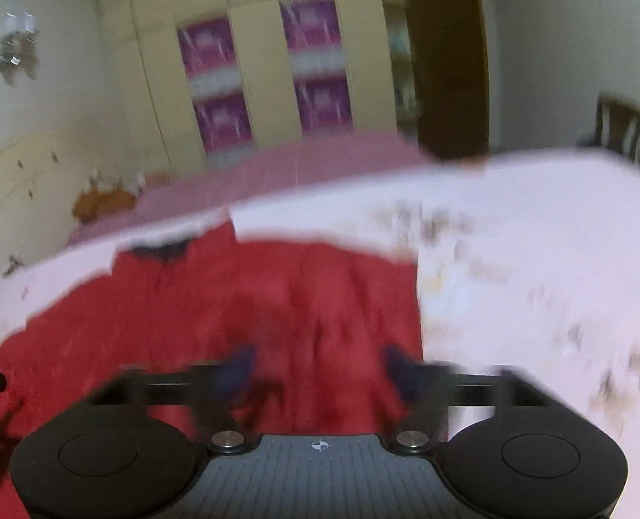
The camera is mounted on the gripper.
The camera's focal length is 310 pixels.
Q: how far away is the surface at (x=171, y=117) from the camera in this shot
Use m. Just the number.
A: 1.85
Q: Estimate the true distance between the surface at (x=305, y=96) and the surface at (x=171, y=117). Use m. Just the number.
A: 0.96
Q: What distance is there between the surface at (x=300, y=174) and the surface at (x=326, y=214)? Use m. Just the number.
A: 0.93
